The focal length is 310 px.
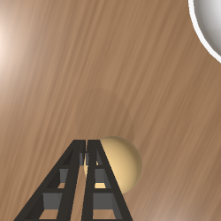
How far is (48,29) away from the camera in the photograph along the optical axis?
0.220 metres

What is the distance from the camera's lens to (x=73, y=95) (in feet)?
0.764

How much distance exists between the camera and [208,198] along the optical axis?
256 millimetres

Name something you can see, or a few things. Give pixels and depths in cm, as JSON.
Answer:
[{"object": "ball", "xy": [121, 162], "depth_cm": 20.5}]

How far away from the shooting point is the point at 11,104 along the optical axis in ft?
0.772

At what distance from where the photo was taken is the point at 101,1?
214 mm
